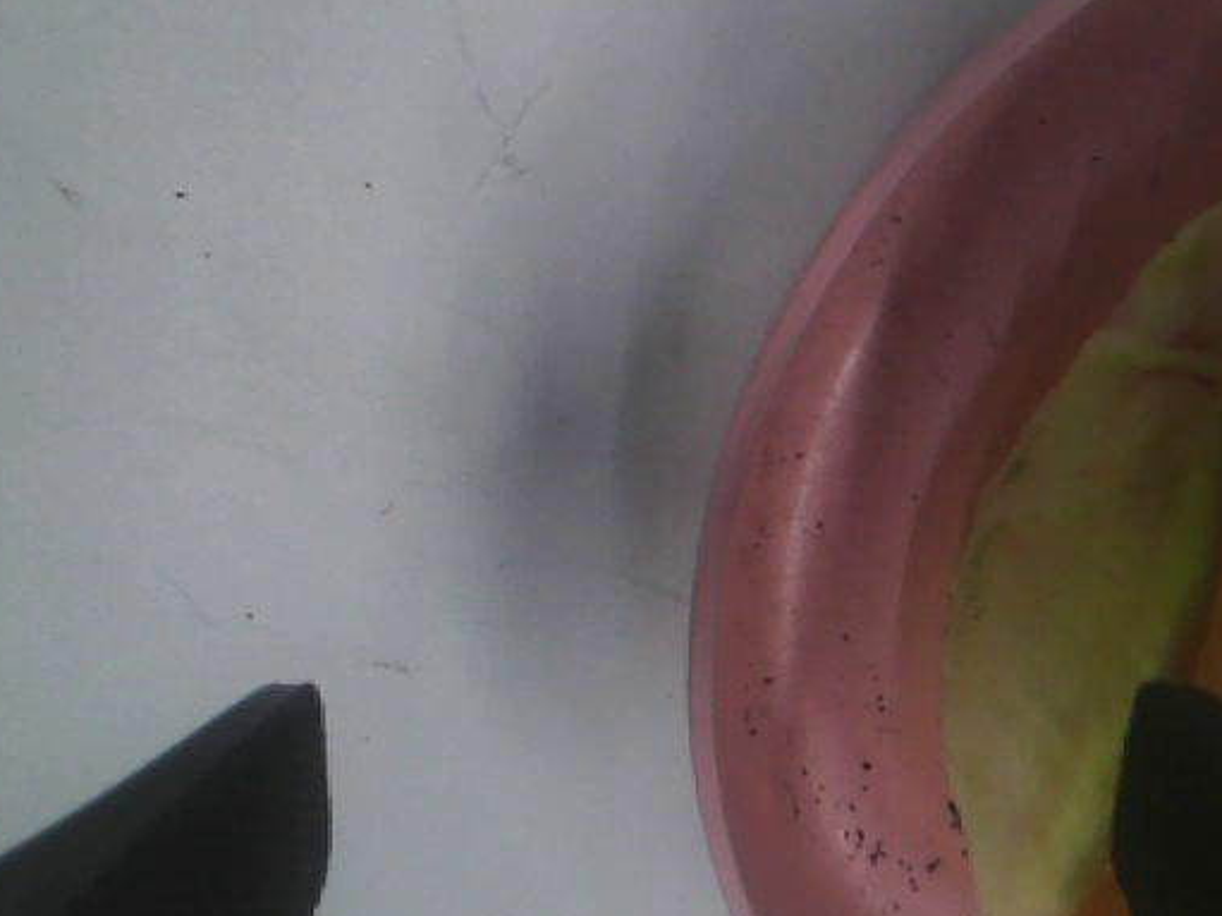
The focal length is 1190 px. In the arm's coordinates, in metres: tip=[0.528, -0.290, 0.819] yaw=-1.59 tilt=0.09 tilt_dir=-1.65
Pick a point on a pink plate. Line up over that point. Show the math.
Pink plate: pixel (998, 233)
Spot straight below the gripper: (680, 506)
Error right in the image ~ 0.045 m
Error up in the image ~ 0.043 m
Image right, in the arm's axes = (cos(yaw), sin(yaw)) = (cos(-1.59), sin(-1.59)) = (-0.019, -1.000)
Image up, in the arm's axes = (-sin(yaw), cos(yaw)) = (1.000, -0.019)
Move = error right * image right + error up * image up = 0.045 * (-0.019, -1.000) + 0.043 * (1.000, -0.019) = (0.042, -0.046) m
Goal = tip + move = (0.528, -0.290) + (0.042, -0.046) = (0.570, -0.336) m
Length of the move = sqrt(0.042**2 + (-0.046)**2) = 0.062 m
Lined up to begin with (within 0.02 m)? 0.062 >= 0.02, so no
